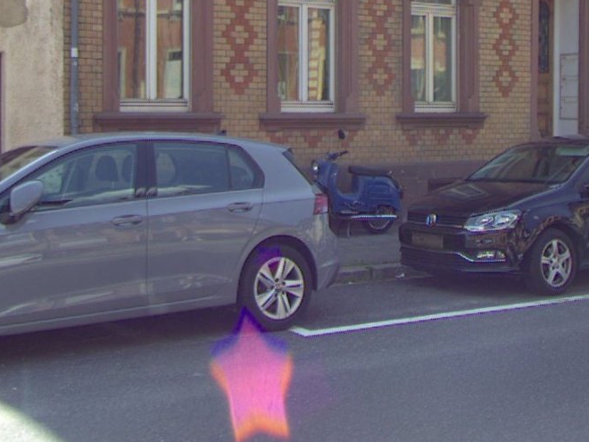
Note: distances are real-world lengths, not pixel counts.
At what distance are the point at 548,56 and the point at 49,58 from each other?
28.3 feet

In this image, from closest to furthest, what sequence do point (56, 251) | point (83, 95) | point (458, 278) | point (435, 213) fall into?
point (56, 251) → point (435, 213) → point (458, 278) → point (83, 95)

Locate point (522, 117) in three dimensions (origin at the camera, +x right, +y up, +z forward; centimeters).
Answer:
(344, 152, 1344)

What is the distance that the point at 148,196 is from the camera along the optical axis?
6.18 m

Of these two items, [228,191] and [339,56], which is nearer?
[228,191]

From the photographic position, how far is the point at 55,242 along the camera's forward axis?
18.6ft

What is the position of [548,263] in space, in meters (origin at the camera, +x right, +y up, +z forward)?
(2.30, -0.35, 8.26)

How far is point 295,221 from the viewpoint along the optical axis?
22.3 feet

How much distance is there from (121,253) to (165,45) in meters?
5.37

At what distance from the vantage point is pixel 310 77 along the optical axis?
1251 centimetres

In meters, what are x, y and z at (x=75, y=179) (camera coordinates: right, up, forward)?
(-1.84, 0.34, 7.27)

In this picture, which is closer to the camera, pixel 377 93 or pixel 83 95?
pixel 83 95

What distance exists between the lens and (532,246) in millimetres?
8130

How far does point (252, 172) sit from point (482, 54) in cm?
725

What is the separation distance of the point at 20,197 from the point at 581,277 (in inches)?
227

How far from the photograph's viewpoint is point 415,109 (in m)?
12.5

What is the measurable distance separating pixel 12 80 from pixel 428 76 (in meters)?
6.50

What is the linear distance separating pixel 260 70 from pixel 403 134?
245 centimetres

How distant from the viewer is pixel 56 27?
9.44 m

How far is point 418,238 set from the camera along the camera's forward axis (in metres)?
8.41

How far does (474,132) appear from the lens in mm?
12982

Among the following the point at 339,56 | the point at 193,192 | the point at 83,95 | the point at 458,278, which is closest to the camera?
the point at 193,192

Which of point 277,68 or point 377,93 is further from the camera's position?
point 277,68
